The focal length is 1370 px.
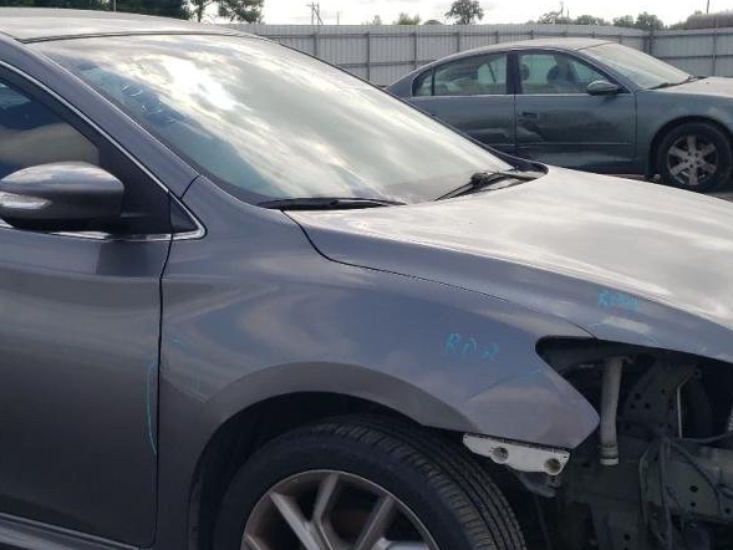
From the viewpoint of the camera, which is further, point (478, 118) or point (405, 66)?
point (405, 66)

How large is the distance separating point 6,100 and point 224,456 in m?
1.21

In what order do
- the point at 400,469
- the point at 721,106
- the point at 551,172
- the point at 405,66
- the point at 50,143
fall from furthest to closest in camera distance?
the point at 405,66 → the point at 721,106 → the point at 551,172 → the point at 50,143 → the point at 400,469

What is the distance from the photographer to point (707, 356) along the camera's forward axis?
306 cm

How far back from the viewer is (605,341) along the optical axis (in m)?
3.07

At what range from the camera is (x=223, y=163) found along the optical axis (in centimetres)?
361

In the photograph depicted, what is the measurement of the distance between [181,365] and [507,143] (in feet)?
34.1

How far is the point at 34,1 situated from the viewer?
55106 mm

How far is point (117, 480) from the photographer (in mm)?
3504

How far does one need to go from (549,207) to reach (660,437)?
995mm

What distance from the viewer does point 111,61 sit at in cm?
391

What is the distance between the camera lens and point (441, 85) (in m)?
13.9

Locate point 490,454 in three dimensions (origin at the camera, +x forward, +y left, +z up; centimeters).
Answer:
(305, -27, -40)

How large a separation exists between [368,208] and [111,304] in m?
0.72

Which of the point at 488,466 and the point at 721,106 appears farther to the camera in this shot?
the point at 721,106

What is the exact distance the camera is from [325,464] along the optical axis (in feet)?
10.5

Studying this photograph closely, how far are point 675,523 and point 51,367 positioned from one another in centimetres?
160

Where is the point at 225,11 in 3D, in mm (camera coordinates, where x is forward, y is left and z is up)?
(71554, 7308, 13560)

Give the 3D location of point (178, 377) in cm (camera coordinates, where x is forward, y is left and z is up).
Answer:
(337, 47, -25)

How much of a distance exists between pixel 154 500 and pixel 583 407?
114cm

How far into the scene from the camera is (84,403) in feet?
11.5

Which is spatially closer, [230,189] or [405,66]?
[230,189]

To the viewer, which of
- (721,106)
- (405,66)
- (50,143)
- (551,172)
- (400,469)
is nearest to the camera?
(400,469)
